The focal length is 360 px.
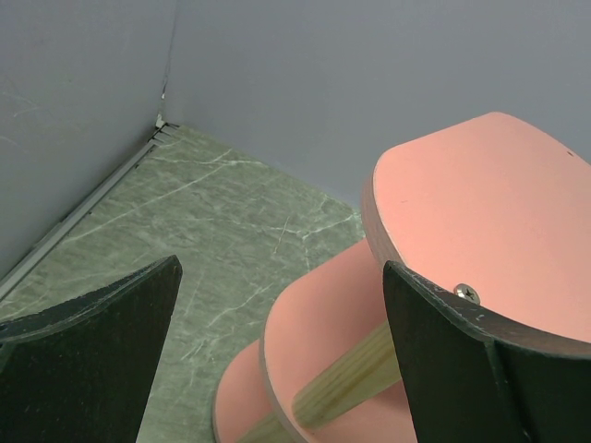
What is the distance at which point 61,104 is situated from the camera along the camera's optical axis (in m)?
0.412

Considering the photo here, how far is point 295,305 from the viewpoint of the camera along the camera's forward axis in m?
0.330

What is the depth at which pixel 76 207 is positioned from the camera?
534 mm

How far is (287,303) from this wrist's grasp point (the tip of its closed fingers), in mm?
188

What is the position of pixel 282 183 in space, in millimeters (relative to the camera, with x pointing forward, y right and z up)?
(759, -25, 85)

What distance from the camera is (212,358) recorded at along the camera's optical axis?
46.4 centimetres

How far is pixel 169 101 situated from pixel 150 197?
239 millimetres

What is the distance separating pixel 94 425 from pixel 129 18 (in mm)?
528

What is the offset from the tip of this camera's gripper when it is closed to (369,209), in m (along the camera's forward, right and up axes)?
(0.042, 0.046, 0.026)

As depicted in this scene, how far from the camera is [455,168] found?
0.822 ft

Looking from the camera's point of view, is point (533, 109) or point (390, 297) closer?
point (390, 297)

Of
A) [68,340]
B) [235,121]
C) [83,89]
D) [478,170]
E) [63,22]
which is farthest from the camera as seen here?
[235,121]

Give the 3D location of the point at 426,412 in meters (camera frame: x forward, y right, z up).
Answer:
(0.098, 0.036, -0.052)

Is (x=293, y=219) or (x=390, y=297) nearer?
(x=390, y=297)

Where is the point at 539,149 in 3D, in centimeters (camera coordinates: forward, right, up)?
(37.1, 25.5, 7.8)

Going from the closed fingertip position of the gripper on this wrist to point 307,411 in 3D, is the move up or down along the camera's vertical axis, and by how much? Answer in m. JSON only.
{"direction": "down", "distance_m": 0.116}

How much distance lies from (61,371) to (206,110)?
70.8cm

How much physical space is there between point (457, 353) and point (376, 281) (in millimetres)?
318

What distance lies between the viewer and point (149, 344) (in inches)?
4.74

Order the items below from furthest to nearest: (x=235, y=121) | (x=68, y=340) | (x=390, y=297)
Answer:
(x=235, y=121) → (x=390, y=297) → (x=68, y=340)

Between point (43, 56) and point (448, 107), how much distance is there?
1.925 ft

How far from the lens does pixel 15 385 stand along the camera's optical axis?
64 mm

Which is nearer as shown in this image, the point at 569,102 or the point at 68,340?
the point at 68,340

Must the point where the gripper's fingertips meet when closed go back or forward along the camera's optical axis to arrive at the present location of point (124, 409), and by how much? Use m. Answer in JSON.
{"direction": "back", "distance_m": 0.046}

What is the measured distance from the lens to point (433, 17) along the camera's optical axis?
543mm

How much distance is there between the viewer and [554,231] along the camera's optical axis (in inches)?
10.01

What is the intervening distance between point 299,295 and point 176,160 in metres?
0.449
